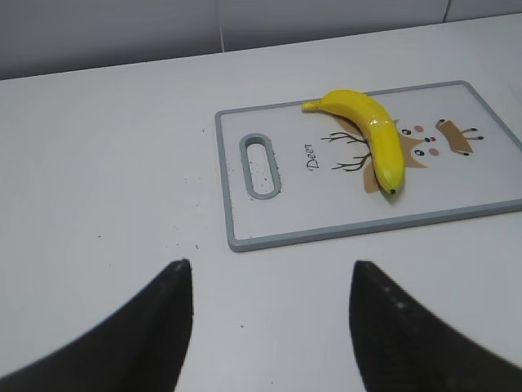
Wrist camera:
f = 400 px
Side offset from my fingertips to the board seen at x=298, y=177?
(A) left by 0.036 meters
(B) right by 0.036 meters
B
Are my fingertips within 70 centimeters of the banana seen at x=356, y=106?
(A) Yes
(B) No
A
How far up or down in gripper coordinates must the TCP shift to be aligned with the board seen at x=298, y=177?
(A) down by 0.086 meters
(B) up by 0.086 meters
A
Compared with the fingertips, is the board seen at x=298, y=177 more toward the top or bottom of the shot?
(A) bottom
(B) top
B
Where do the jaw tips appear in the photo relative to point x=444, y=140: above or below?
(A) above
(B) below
B
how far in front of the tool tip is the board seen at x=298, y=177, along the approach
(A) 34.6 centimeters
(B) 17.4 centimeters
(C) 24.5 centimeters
A
